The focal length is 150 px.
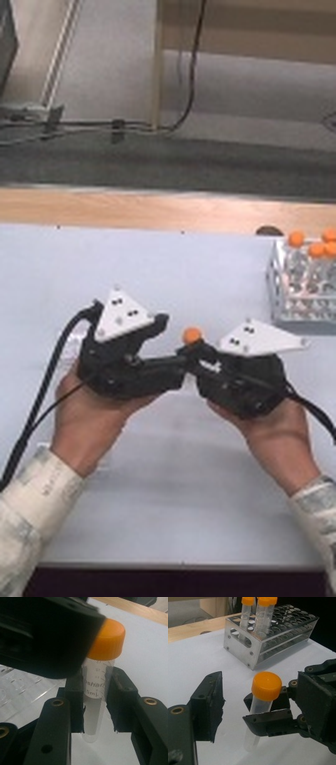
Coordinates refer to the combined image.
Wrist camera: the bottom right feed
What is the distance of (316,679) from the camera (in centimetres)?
8.8

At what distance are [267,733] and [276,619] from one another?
0.298m

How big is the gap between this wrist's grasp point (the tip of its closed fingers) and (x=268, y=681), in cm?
1.2

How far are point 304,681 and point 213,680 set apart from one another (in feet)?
0.182

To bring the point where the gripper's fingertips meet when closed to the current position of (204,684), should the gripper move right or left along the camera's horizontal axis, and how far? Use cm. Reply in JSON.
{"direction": "left", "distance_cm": 3.2}

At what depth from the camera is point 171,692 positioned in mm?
245

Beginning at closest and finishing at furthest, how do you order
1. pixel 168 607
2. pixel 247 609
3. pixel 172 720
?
pixel 172 720 → pixel 247 609 → pixel 168 607

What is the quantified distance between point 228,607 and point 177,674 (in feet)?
5.590

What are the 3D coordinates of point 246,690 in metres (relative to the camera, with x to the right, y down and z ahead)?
(-0.010, 0.018, 0.282)

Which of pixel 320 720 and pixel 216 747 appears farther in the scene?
pixel 216 747

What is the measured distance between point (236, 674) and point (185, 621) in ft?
5.961

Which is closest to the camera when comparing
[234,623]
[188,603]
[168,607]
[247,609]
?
[247,609]

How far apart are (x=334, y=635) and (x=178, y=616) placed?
1867mm

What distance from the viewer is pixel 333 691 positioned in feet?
0.241

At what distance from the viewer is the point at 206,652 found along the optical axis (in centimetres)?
33.8

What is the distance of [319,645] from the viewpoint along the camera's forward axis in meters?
0.467

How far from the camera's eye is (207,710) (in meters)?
0.074

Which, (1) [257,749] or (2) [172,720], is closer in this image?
(2) [172,720]

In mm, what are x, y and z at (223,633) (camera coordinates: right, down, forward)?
(-77, -128, 407)

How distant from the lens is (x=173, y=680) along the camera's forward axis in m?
0.264

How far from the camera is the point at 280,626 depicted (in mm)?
337

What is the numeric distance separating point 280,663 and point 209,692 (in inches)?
11.89

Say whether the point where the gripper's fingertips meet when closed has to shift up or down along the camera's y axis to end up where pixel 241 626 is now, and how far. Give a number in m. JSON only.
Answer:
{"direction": "up", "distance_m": 0.117}

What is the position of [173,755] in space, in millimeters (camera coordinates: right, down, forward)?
(-26, 24, 48)

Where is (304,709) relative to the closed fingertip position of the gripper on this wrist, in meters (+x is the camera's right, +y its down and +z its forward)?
(0.029, 0.011, -0.016)

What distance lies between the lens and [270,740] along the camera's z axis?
22.3 cm

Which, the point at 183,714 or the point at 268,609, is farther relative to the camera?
the point at 268,609
